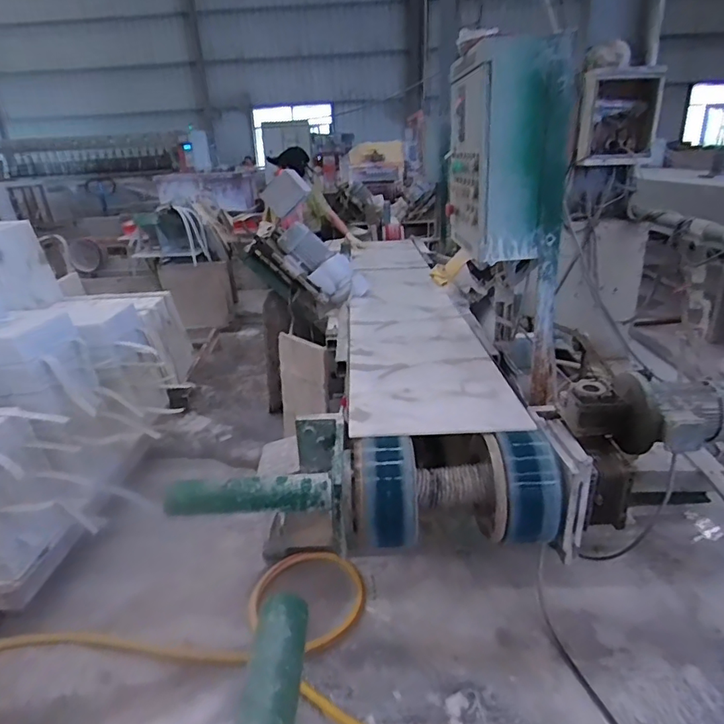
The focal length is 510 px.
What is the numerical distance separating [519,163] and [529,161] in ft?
0.071

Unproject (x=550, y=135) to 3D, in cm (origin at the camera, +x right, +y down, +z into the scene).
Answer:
(44.2, -53.1, 118.3)

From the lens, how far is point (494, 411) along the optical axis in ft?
4.286

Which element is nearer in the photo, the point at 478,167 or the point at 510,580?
the point at 478,167

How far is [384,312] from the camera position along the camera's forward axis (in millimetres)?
2144

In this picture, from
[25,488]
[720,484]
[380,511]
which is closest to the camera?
[380,511]

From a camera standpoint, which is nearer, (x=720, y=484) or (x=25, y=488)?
(x=720, y=484)

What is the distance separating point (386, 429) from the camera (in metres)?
1.241

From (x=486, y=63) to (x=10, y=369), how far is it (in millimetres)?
1688

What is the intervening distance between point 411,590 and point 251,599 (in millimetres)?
555

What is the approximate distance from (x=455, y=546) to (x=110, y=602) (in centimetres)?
119.8

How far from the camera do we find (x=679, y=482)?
140.1cm

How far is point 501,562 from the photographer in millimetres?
1735

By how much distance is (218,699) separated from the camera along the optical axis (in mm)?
1353

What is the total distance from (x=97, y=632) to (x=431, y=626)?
1.078m

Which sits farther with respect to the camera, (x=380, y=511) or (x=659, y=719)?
(x=659, y=719)

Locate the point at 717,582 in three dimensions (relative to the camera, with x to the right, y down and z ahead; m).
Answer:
(1.182, 0.732, 1.681)

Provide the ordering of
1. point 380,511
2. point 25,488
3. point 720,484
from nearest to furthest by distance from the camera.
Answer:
point 380,511, point 720,484, point 25,488

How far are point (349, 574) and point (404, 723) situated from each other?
0.517m

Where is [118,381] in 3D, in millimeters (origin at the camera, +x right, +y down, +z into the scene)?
(-1003, 80, 2079)

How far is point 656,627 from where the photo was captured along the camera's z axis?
1.522 m

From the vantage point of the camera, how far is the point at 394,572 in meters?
1.796

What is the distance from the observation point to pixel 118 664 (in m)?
1.493
